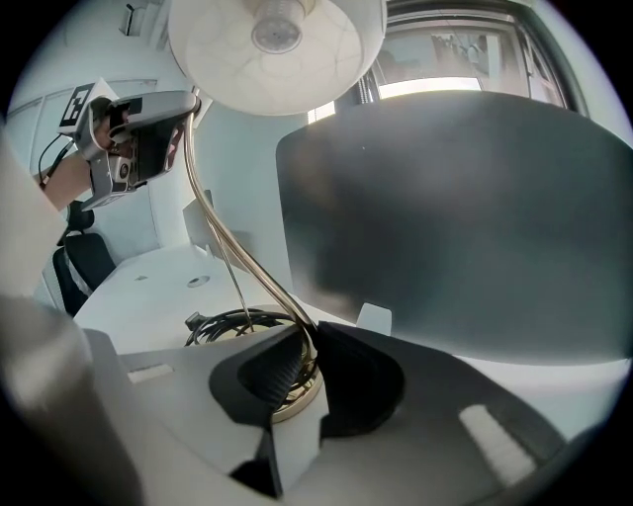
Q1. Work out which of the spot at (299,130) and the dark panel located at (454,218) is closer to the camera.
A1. The dark panel located at (454,218).

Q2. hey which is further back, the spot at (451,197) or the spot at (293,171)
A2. The spot at (293,171).

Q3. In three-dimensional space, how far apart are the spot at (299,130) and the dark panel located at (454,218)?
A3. 7 inches.

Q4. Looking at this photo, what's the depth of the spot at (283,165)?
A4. 7 inches.

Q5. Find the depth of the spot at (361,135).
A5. 4 inches.

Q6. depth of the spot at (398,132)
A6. 3 inches.

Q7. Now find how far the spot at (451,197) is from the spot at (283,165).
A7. 7 inches.

